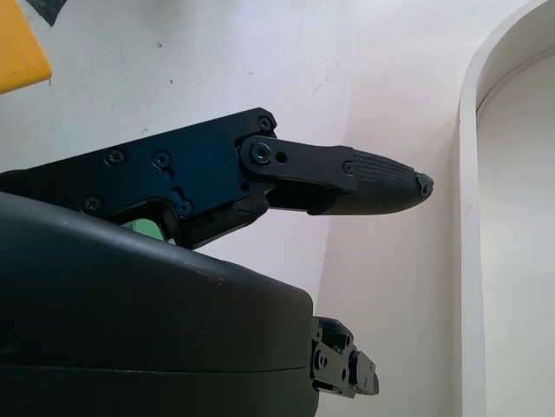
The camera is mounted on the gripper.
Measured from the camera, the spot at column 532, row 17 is 82.0 cm away.
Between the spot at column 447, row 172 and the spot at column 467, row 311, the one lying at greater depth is the spot at column 447, row 172.
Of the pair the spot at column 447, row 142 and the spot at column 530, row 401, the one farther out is the spot at column 447, row 142.
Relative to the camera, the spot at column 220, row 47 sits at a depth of 31.4 cm.
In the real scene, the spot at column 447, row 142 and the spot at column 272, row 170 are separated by 83.1 cm, point to point.
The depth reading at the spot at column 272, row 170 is 9.0 cm.
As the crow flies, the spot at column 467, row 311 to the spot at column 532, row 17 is 75.8 cm.
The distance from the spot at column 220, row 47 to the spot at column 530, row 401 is 72.4 cm.
